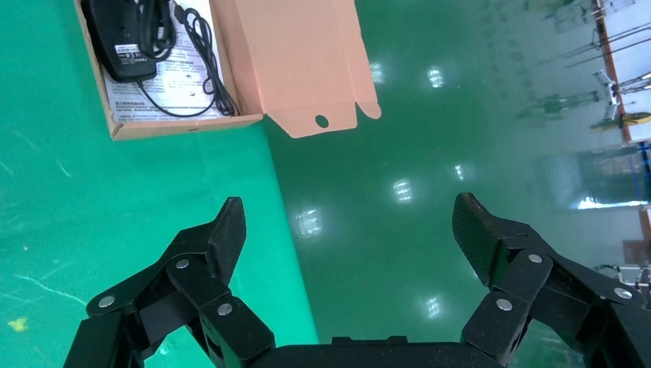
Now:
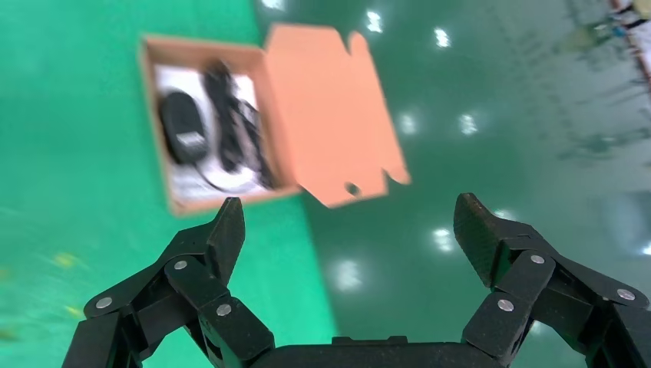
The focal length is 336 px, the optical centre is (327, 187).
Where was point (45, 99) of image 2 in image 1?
out of view
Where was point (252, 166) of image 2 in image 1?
[206, 88]
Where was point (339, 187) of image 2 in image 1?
[310, 120]
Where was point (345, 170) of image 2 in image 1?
[315, 102]
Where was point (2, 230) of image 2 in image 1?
out of view
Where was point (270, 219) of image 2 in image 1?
[230, 152]
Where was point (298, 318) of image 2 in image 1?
[259, 259]
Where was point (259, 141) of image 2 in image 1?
[217, 61]
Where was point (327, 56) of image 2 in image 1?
out of view
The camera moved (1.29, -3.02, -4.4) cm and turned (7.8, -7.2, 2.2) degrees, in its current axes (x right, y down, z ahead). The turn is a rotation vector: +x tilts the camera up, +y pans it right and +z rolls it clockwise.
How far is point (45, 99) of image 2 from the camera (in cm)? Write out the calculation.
Same point in image 1: out of view, so can't triangulate
Depth by eye ≈ 40.5 cm
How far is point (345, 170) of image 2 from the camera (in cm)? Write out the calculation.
Same point in image 1: (315, 102)
Lens distortion: small
With the camera's turn undone = (315, 102) rotated by (-7.8, 7.2, -2.2) degrees = (355, 149)
Parallax in y = 149 - 170 = -21 px
Pixels from centre = 149 - 187 = -38 px
Depth = (focal length · move down - pixels from centre · move ahead) / parallax = (336 · (-3.02) - (-38) · (-4.4)) / (-21) = (-1014.72 - 167.2) / (-21) = -1181.92 / (-21) = 56.3 cm
